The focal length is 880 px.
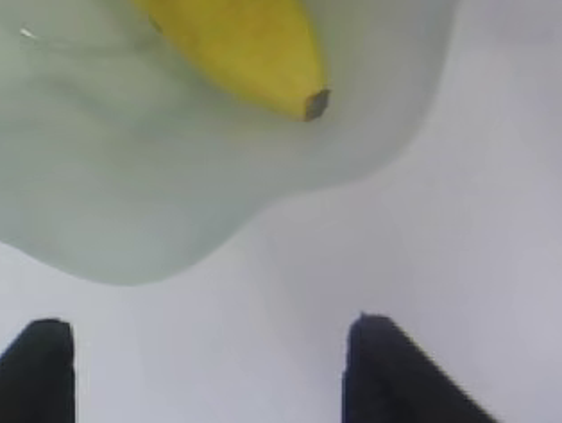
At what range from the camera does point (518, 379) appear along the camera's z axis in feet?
0.948

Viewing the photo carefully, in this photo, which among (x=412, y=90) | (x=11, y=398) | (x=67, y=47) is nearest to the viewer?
(x=11, y=398)

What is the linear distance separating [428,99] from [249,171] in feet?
0.172

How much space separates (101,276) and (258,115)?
63mm

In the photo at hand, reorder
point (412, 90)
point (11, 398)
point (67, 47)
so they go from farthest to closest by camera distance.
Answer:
1. point (67, 47)
2. point (412, 90)
3. point (11, 398)

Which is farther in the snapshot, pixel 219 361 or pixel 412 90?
pixel 219 361

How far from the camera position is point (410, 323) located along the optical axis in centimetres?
28.4

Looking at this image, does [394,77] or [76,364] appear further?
[76,364]

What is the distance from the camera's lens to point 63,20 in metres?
0.265

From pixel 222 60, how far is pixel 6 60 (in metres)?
0.076

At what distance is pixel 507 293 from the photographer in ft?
0.945

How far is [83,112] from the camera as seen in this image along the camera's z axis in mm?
265

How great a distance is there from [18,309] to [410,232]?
0.409ft

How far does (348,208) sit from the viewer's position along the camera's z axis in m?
0.281

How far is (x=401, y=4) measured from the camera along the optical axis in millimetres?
248

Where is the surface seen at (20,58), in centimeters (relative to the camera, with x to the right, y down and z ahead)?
(-8.0, -4.7, 26.4)

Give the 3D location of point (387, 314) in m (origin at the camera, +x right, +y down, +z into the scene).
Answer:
(0.033, 0.032, 0.283)

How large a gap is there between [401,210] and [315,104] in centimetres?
6.2

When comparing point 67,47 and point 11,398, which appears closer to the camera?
point 11,398

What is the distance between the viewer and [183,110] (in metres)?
0.265

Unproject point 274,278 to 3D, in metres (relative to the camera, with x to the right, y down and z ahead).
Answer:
(-0.002, 0.021, 0.278)

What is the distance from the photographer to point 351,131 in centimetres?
24.0

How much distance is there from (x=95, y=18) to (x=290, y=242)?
93 mm
